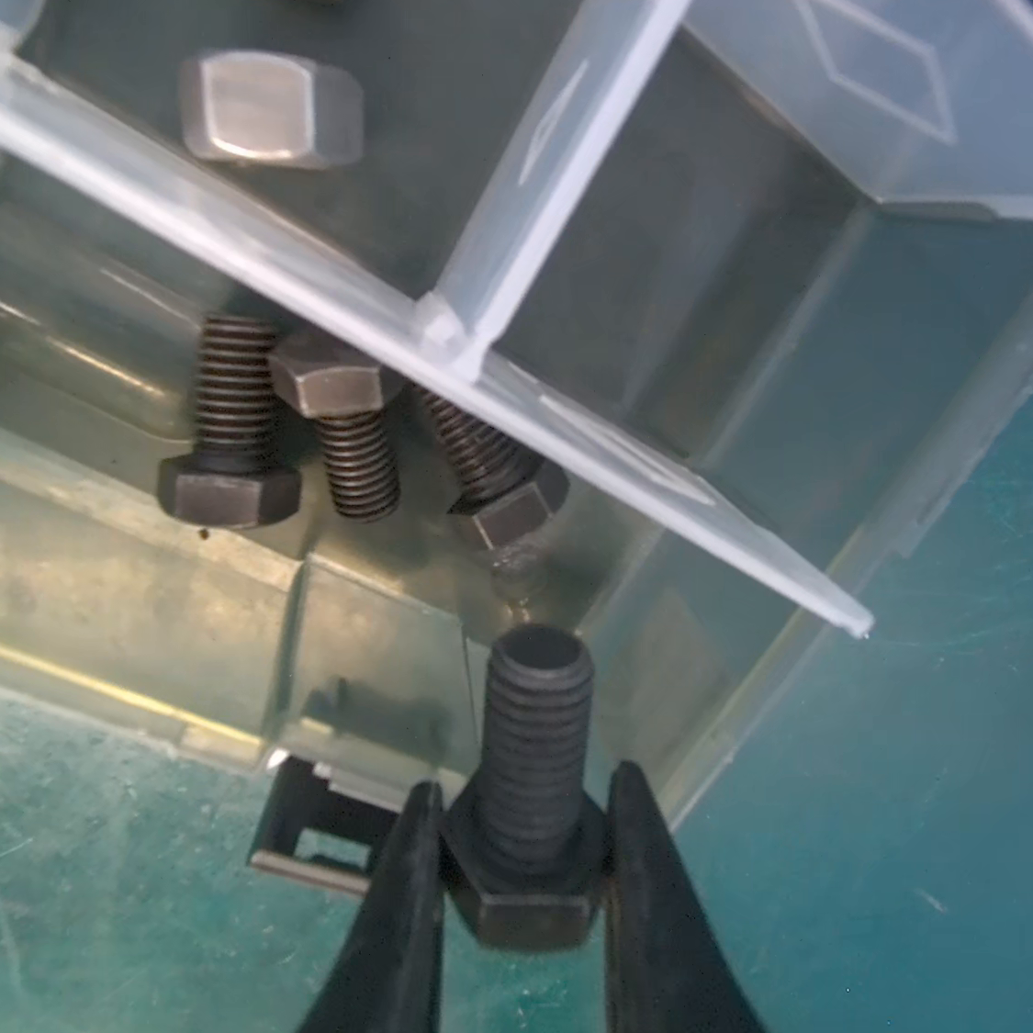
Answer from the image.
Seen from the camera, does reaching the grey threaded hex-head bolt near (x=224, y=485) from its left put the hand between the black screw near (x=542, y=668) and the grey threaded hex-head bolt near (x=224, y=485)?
no
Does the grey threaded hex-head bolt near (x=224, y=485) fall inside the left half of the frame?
yes
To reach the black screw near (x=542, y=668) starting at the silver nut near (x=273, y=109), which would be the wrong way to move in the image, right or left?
left
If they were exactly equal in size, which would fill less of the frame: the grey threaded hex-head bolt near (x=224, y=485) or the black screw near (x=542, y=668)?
the grey threaded hex-head bolt
